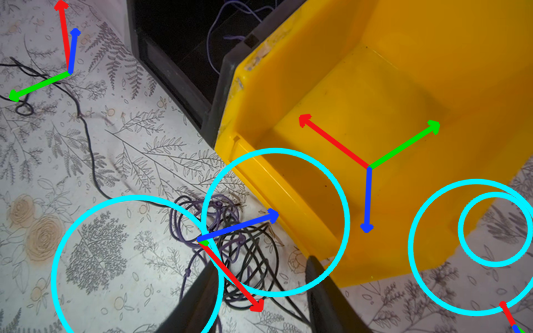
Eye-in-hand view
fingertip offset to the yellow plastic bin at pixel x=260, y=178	Left: 0.3 cm; up: 2.3 cm; forward: 4.7 cm
